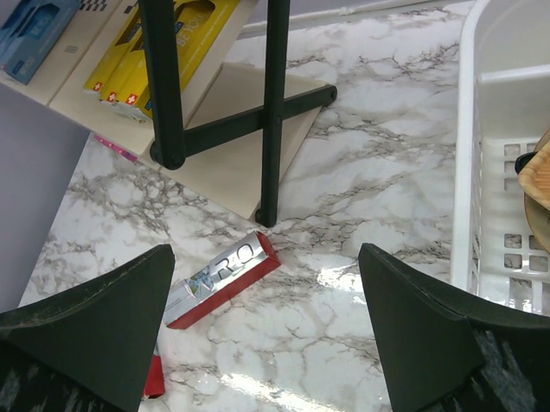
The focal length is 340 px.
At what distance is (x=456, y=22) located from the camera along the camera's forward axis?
1.597ft

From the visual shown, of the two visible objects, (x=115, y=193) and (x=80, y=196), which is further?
(x=80, y=196)

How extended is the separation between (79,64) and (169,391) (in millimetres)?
477

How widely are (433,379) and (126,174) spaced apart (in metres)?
0.726

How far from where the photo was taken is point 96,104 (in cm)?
39.5

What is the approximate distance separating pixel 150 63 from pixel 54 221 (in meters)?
0.662

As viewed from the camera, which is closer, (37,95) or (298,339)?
(298,339)

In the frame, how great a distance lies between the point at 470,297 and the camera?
8.5 cm

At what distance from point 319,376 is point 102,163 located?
2.099 feet

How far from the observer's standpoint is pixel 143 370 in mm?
115

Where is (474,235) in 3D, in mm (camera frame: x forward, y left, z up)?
(282, -168, -25)

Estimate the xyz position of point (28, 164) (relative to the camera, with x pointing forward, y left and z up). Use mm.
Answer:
(745, 544, 91)

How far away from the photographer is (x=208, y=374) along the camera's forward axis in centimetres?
47.4

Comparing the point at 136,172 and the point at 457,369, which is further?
the point at 136,172

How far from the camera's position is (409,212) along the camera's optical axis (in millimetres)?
425

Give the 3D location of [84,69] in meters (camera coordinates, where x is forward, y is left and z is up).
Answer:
(0.444, 0.250, 0.179)

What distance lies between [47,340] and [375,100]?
50.9cm

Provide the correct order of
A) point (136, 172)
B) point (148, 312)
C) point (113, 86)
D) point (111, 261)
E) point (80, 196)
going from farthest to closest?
point (80, 196) → point (136, 172) → point (111, 261) → point (113, 86) → point (148, 312)

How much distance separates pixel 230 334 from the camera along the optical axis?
0.479 metres

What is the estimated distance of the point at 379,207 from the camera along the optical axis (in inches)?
17.48

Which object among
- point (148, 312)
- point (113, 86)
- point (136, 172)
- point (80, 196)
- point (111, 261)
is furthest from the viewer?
point (80, 196)

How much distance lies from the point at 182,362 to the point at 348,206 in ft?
1.088

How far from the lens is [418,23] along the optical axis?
1.686 ft
